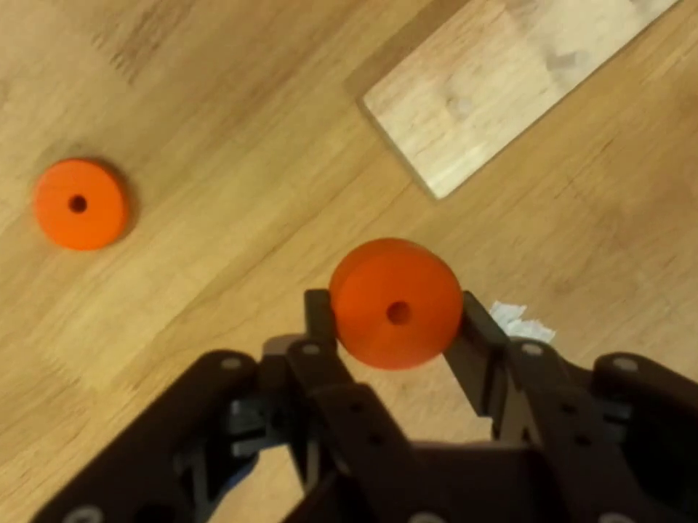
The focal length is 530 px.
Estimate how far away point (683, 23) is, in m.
0.224
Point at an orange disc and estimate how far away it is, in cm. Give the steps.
Position in the image: (396, 296)
Opposite edges: (384, 239), (410, 367)
Apparent size = √((410 - 384)² + (367 - 239)²) = 131 px
Real size ≈ 3.8 cm
Depth = focal length · real size / apparent size = 530 · 3.8 / 131 = 15.4 cm
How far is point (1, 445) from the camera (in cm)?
24.5
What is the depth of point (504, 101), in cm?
21.4
